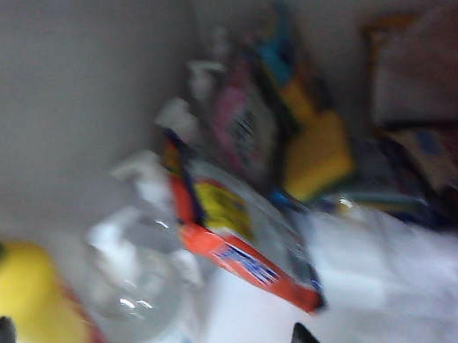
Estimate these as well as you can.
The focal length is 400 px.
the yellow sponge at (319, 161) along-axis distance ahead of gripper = 0.317 meters
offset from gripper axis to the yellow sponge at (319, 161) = Right 0.145 meters, down 0.139 meters
